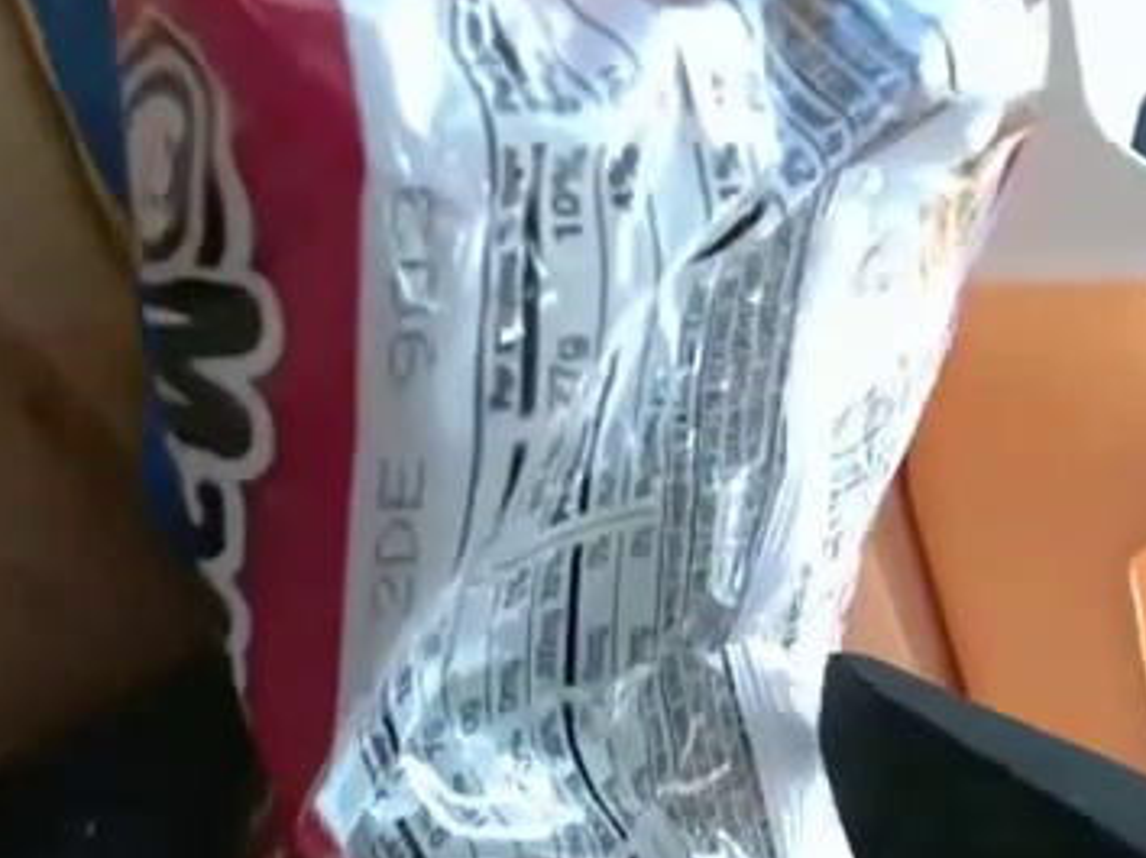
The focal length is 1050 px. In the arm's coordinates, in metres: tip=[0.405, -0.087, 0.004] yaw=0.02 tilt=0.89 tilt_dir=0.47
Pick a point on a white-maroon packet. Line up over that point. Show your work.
White-maroon packet: pixel (623, 490)
Going straight down, the gripper lands at: (548, 698)
Gap right in the image ≈ -0.020 m, after correcting for the viewing angle (in raw pixels, the point is right of the landing spot)
Gap up in the image ≈ 0.021 m
Image right, in the arm's axes = (cos(yaw), sin(yaw)) = (cos(0.02), sin(0.02)) = (1.000, 0.020)
Image up, in the arm's axes = (-sin(yaw), cos(yaw)) = (-0.020, 1.000)
Move = gap right × image right + gap up × image up = -0.020 × (1.000, 0.020) + 0.021 × (-0.020, 1.000) = (-0.020, 0.021) m
Goal = tip + move = (0.405, -0.087) + (-0.020, 0.021) = (0.385, -0.066) m
Length of the move = √((-0.020)² + 0.021²) = 0.029 m
Already lined up (within 0.02 m)? 0.029 ≥ 0.02, so no
